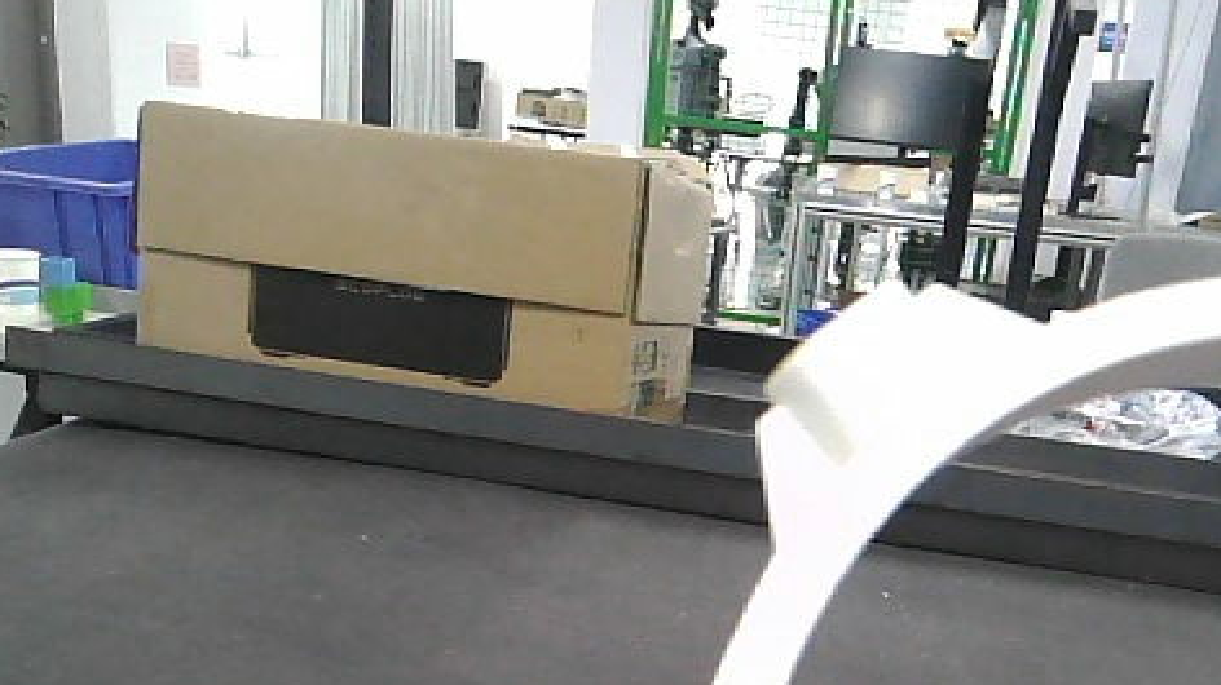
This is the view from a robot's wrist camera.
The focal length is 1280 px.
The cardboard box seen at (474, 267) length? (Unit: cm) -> approx. 50.9 centimeters
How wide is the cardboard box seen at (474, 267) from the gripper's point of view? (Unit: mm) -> approx. 217 millimeters
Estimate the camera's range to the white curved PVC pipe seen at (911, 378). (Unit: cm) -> approx. 11.4 centimeters
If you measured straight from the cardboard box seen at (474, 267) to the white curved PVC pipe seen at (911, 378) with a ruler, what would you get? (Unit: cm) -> approx. 104.2 centimeters
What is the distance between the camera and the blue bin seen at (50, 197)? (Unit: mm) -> approx. 1827 millimeters
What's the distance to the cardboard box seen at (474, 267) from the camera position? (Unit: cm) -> approx. 111.3 centimeters
